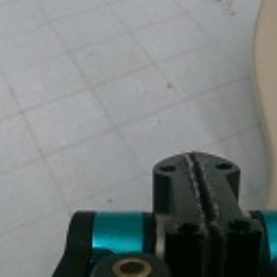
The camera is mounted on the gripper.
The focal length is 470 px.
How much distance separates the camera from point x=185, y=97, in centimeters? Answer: About 15.0 cm
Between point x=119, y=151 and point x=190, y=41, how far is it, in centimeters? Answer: About 5.5 cm
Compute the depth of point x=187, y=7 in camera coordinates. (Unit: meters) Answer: About 0.181 m
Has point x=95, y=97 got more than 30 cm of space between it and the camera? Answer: No
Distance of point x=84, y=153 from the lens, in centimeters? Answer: About 13.7 cm
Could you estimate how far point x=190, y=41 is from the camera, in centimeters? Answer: About 16.8 cm
